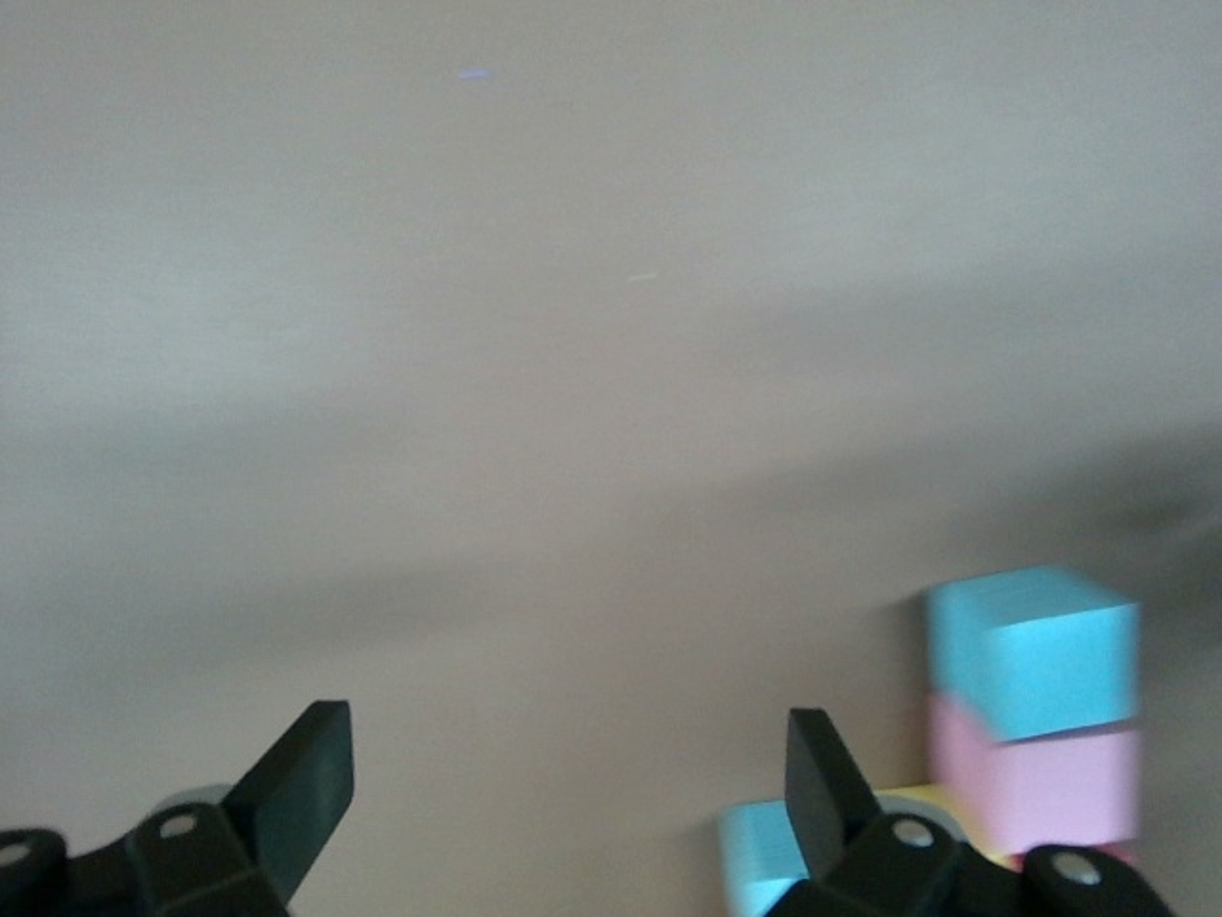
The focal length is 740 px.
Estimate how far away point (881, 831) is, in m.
0.106
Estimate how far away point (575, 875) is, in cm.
41.5
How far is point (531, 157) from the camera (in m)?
0.338
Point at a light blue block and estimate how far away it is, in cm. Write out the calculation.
Position in the image: (1033, 644)
Opposite edges: (1022, 569), (1050, 733)
Apparent span = sqrt((1050 - 1022)**2 + (733 - 569)**2) = 166 px
Real span ~ 8.2 cm
Distance from the camera = focal length * real span / apparent span = 740 * 8.2 / 166 = 36.6 cm
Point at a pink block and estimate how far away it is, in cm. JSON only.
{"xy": [1062, 788], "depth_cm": 35.4}
